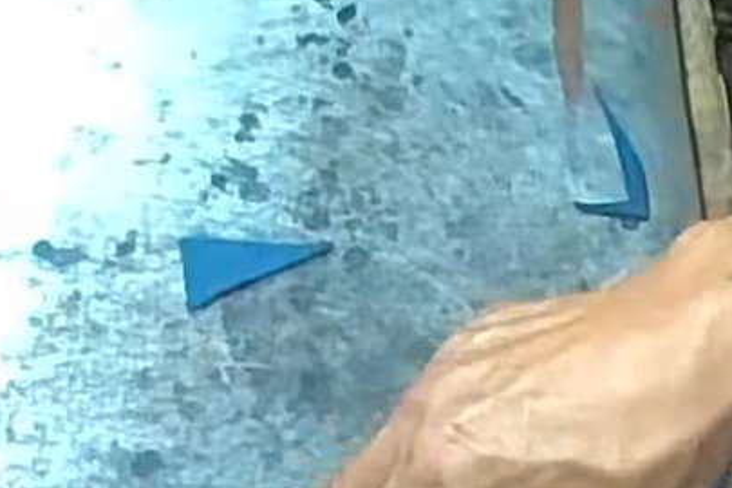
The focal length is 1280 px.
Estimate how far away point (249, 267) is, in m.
0.480
